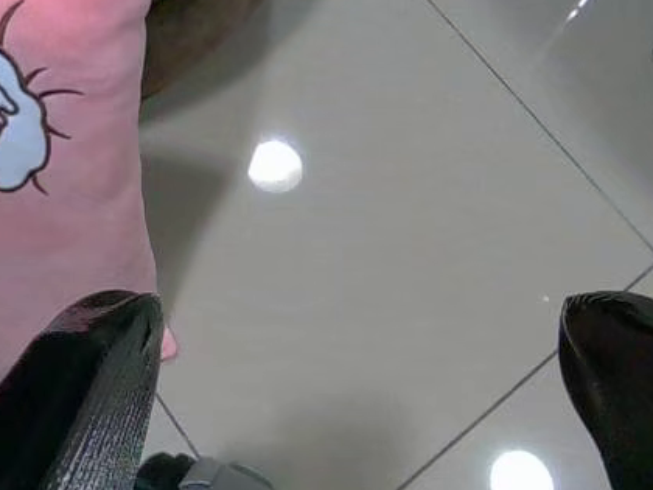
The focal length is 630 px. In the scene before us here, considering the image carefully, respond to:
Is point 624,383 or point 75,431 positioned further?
point 624,383

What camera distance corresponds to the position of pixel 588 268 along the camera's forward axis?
742 mm

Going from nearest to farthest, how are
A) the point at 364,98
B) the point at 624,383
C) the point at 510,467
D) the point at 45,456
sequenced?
the point at 45,456, the point at 624,383, the point at 510,467, the point at 364,98

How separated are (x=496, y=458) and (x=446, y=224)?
25.5 centimetres

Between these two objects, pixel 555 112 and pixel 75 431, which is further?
pixel 555 112

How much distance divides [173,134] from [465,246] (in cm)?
34.6

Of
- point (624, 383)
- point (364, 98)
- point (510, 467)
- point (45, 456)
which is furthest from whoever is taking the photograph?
point (364, 98)

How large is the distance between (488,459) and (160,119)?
495 mm

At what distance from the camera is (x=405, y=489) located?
59.2 cm

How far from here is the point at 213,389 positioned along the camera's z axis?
1.927ft

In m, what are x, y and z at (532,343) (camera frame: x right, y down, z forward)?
(0.221, 0.106, 0.681)

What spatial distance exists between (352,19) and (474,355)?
1.463 ft

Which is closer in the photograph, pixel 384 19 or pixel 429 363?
pixel 429 363

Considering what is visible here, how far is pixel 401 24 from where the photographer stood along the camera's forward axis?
0.822m

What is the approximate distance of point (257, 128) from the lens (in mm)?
717

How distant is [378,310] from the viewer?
65.5 centimetres

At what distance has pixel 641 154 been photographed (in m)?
0.830

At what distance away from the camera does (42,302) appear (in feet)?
1.395

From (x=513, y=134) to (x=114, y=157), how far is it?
56.2 cm

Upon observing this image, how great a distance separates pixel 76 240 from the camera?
394 mm

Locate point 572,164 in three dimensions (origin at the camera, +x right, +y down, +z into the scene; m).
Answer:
(0.309, -0.101, 0.801)

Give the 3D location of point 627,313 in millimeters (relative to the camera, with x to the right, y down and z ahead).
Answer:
(41, 9, 86)

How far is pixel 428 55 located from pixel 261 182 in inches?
11.60
